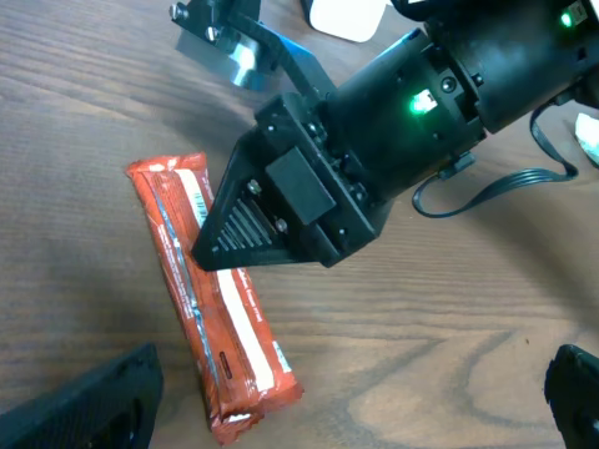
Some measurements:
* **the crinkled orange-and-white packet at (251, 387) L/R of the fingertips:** left
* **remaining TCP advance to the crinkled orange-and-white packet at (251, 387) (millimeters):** 81
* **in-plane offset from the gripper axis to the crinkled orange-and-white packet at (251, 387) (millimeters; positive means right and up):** [-51, -96]
